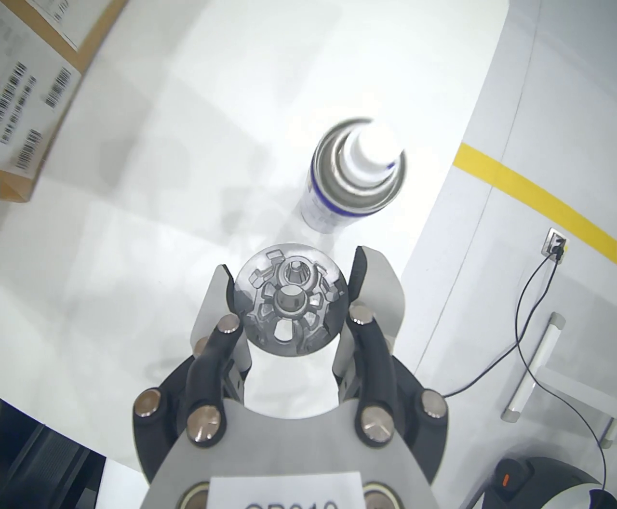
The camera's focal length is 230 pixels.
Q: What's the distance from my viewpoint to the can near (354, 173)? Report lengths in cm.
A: 9.8
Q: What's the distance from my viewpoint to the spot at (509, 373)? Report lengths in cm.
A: 84.9
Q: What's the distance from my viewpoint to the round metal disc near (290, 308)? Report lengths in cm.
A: 11.1
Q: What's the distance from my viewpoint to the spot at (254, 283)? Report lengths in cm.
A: 11.3
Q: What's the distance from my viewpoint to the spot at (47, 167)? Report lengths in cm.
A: 18.9
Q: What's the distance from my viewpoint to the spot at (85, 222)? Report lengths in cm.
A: 19.8
